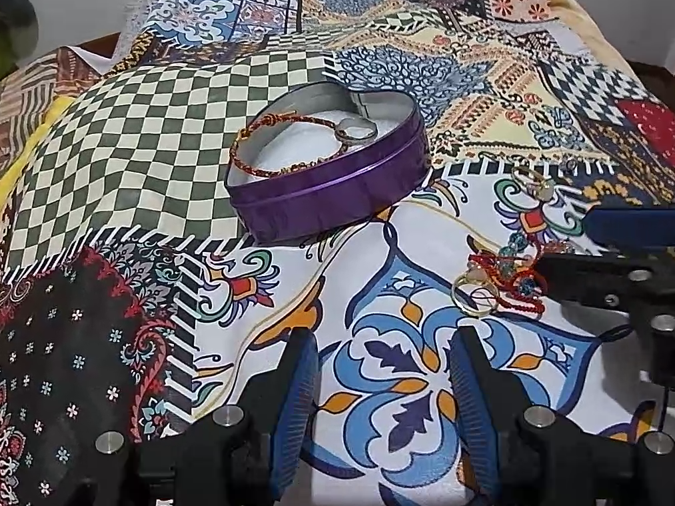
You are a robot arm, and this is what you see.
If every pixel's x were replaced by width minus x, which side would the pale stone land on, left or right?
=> left
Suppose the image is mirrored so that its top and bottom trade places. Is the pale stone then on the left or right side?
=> right
